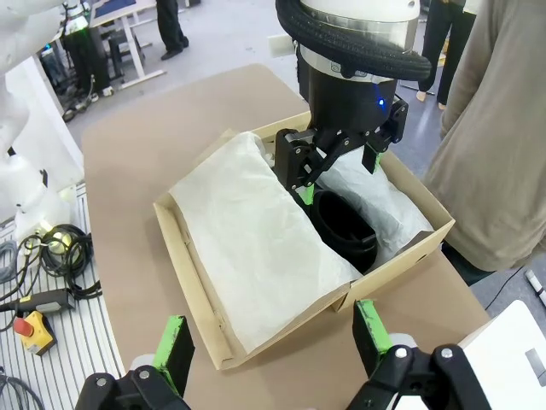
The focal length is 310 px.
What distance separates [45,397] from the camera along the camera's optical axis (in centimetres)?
46.8

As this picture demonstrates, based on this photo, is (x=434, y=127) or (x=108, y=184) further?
(x=434, y=127)

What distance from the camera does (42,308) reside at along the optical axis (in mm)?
559

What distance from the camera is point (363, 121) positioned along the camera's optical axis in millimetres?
229

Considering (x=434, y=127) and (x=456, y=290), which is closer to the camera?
(x=456, y=290)

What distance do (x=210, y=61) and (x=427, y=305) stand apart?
264.5 cm

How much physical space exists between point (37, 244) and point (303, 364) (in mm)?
707

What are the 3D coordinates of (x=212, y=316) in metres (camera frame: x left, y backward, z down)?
(0.091, -0.478, 0.163)

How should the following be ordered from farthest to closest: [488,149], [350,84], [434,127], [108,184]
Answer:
[434,127], [108,184], [488,149], [350,84]

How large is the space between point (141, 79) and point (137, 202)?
7.557ft

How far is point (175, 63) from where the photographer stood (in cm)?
256.6

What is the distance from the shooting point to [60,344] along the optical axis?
21.19 inches

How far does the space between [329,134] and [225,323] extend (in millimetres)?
344

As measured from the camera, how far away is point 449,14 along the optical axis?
133.6cm

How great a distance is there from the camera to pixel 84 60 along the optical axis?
81.60 inches

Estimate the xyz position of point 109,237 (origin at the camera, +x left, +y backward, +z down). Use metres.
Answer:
(0.339, -0.605, 0.049)

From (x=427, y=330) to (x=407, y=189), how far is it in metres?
0.223

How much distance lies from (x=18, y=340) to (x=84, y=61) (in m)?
2.412

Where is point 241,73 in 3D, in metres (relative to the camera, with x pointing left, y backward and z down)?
(0.079, -0.857, -0.416)

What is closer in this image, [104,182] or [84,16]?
[104,182]

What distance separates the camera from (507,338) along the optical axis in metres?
0.266

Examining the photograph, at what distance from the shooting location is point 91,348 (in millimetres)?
536

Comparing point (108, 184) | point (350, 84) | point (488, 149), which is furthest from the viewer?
point (108, 184)
